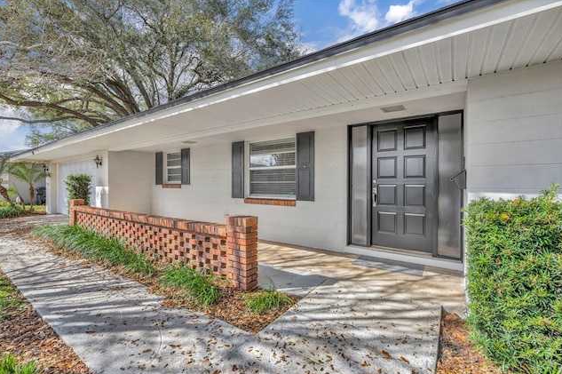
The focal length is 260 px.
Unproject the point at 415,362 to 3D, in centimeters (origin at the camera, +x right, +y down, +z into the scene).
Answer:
(95, 123, 181)

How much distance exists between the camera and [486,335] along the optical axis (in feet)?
5.80

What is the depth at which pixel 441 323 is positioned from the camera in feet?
7.63

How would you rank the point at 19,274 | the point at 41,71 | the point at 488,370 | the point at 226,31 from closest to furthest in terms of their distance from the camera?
the point at 488,370 < the point at 19,274 < the point at 41,71 < the point at 226,31

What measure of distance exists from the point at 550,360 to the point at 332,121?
3.62 meters

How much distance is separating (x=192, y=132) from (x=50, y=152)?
6064 mm

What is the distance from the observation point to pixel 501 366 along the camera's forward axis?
5.59 feet

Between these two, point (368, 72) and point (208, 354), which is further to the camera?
point (368, 72)

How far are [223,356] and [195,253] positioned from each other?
169 centimetres

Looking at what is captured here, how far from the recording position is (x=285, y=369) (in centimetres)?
177

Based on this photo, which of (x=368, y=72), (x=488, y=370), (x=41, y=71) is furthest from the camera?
(x=41, y=71)

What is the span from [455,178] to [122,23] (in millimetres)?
9489

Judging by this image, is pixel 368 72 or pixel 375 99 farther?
pixel 375 99

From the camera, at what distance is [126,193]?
307 inches

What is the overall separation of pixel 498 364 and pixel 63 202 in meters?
13.2

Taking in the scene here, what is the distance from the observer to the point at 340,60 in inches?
94.2

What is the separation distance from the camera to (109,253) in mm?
4084

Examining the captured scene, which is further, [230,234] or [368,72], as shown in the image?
[230,234]

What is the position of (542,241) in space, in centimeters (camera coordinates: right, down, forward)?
(157, 33, 155)

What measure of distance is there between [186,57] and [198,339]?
9367mm

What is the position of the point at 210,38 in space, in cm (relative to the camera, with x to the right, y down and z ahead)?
(-221, -468, 818)

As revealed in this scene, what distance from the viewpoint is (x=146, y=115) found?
4491 mm

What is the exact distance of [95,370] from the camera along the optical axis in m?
1.75
